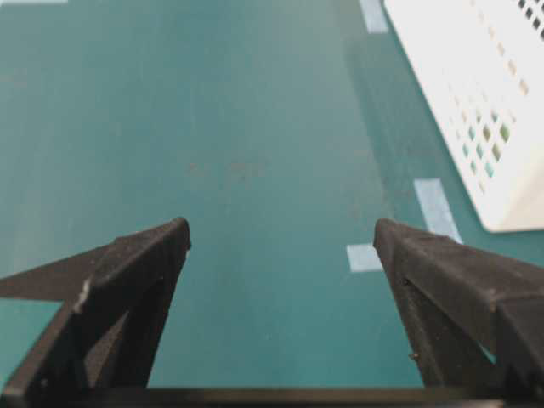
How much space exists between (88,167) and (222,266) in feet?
0.386

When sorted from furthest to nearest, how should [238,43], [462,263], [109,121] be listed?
[238,43] → [109,121] → [462,263]

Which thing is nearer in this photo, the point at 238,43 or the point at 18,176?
the point at 18,176

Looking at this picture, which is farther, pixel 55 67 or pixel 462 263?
pixel 55 67

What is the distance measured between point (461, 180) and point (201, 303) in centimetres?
19.5

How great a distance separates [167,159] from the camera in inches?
14.67

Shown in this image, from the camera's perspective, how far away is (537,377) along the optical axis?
7.7 cm

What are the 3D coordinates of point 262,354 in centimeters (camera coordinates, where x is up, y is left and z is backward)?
(-7.5, 0.3, -29.0)

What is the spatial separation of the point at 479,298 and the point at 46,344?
0.069m

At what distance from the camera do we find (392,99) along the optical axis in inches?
16.65

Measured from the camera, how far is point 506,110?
30.8cm

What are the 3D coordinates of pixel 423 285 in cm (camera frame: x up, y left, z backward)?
(-1.6, -3.4, -12.0)

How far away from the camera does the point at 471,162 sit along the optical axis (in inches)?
14.05

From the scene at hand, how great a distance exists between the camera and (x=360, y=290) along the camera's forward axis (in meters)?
0.317

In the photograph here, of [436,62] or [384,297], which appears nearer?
[384,297]

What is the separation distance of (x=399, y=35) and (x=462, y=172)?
0.165 m

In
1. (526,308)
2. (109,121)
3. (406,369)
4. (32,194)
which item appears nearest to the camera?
(526,308)

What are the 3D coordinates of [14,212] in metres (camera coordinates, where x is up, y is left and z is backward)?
(0.000, 0.156, -0.339)

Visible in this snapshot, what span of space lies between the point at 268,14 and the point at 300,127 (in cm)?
14.4

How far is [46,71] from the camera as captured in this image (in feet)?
1.386

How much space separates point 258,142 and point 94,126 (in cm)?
11.6

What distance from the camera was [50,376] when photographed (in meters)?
0.080

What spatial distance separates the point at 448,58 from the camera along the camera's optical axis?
37.7 centimetres
